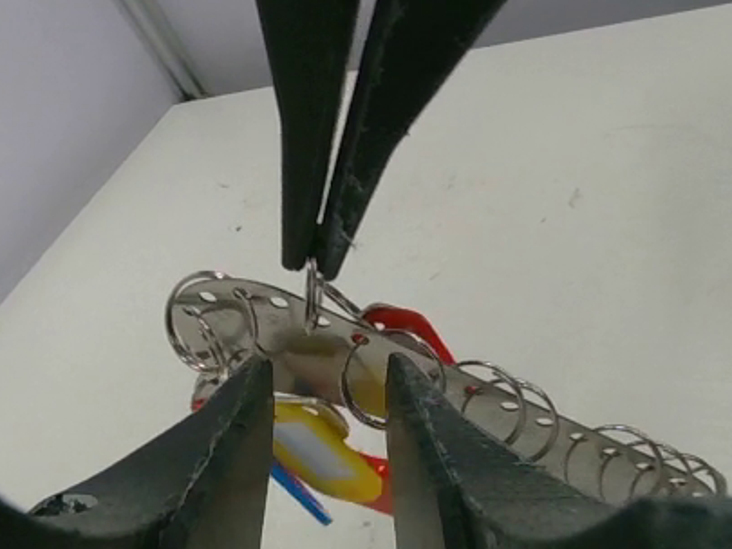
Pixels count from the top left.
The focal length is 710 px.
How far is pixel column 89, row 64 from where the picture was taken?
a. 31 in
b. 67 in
a
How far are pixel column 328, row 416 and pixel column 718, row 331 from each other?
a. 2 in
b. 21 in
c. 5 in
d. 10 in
d
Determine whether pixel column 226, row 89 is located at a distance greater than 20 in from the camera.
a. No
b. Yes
b
